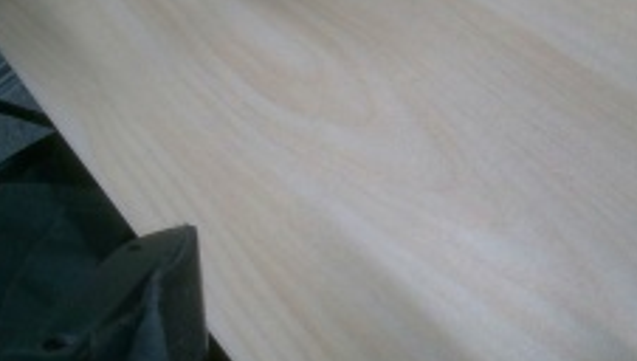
Estimate how far from the lens the surface at <319, 139> is. Give it in cm. Roughly is fine. Answer: 16cm
depth of the surface at <229, 111>
Give it in cm. Roughly is fine. Answer: 18cm
what's the real distance the surface at <319, 139> to the surface at <328, 198>
Give it in cm. Roughly is fine. Answer: 2cm
Would you say the surface at <147, 210> lies more than 9.5cm from where the camera is? Write 1 for yes and 0 for no. Answer: 1
How far away does the surface at <328, 198> sit from the point where this was shot? Give it in cm. Roughly is fine. Answer: 15cm
From where this photo was taken, how far away is the surface at <463, 105>? Give it in cm. Roughly is fine. Answer: 15cm
